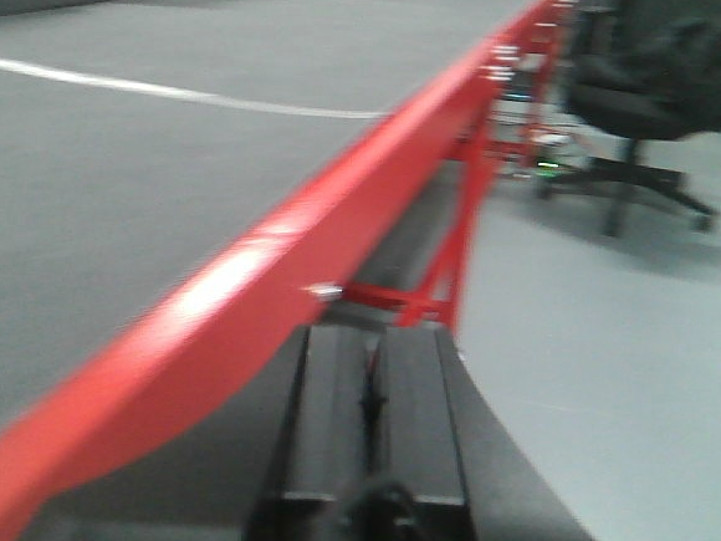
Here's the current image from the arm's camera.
Operator: Which one's nearer, pixel (194, 129) or pixel (701, 485)?
Robot: pixel (194, 129)
Operator: i need the depth for pixel (379, 464)
Robot: 8.3 centimetres
Operator: quick check: pixel (679, 255) or pixel (239, 75) closer to cam?
Robot: pixel (239, 75)
Operator: Report the depth value at pixel (226, 76).
Robot: 78.9 centimetres
Operator: Looking at this photo, what's the depth of pixel (72, 263)?
Robot: 37.6 centimetres
